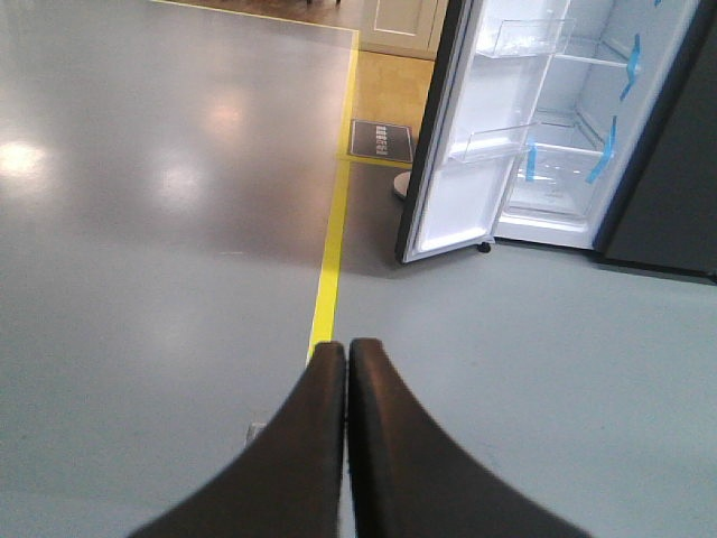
Which is the more faraway one, the surface at x=539, y=353 or the surface at x=322, y=96? Reply in plain English.
Out of the surface at x=539, y=353 and the surface at x=322, y=96, the one further from the camera is the surface at x=322, y=96.

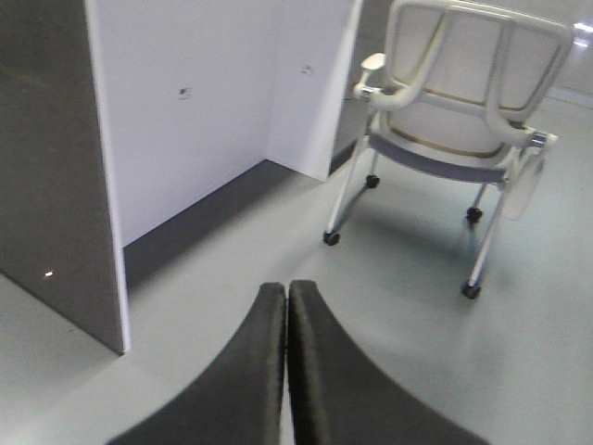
Which is the more faraway one, the surface at x=145, y=242 or the surface at x=535, y=357? Reply in plain English.
Out of the surface at x=145, y=242 and the surface at x=535, y=357, the one further from the camera is the surface at x=145, y=242.

